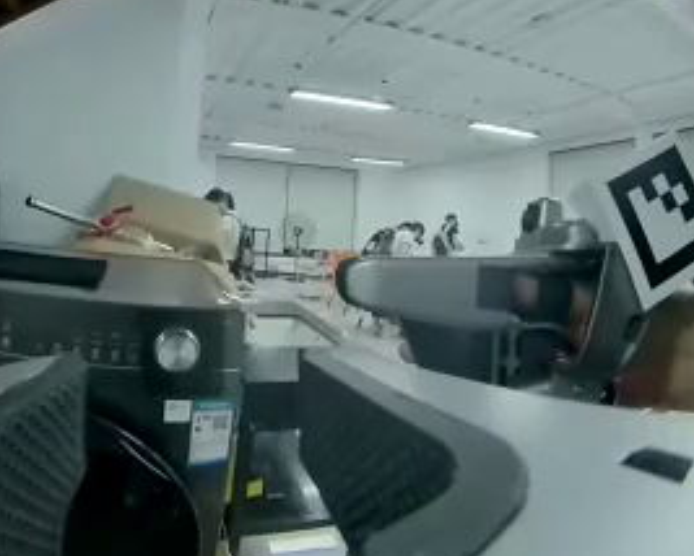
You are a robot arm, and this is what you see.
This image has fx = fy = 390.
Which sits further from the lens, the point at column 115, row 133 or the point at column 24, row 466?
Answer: The point at column 115, row 133.
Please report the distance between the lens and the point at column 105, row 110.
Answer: About 155cm.
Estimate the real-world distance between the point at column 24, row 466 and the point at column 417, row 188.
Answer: About 706cm.
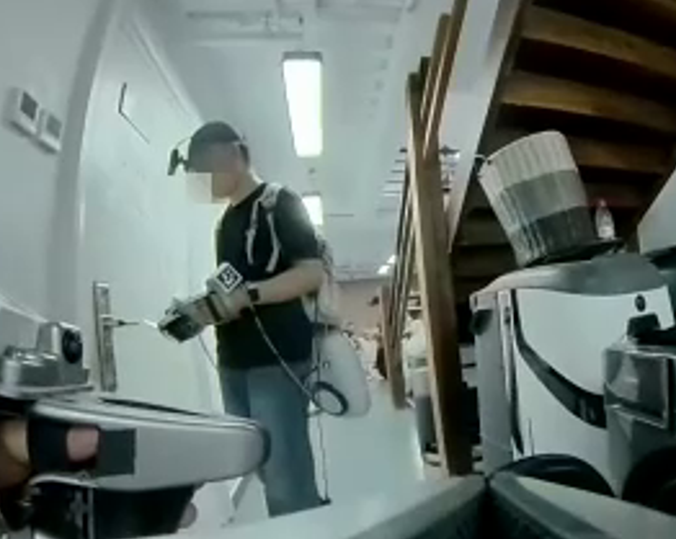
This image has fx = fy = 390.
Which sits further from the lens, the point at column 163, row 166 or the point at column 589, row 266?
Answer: The point at column 163, row 166.
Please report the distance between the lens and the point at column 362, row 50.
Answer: About 229cm.
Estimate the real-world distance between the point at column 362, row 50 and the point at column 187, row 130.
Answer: About 110cm.
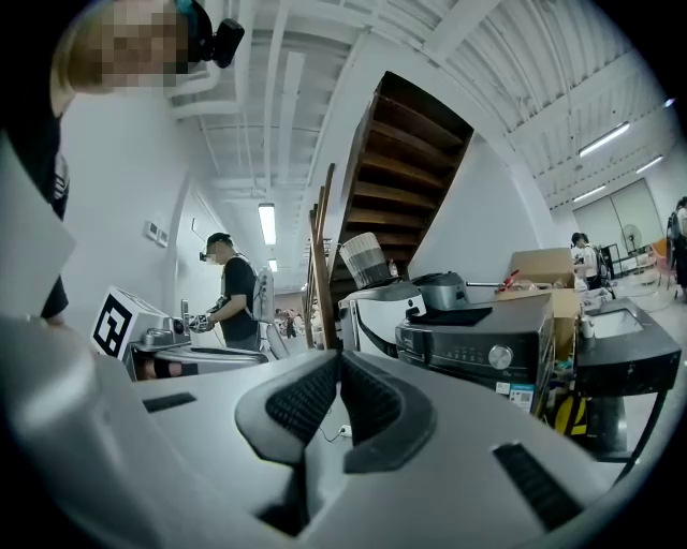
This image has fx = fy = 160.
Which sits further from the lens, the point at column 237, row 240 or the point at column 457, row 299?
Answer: The point at column 237, row 240.
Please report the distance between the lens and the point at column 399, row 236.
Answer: About 205cm.
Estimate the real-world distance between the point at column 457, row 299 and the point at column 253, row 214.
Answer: About 299cm.
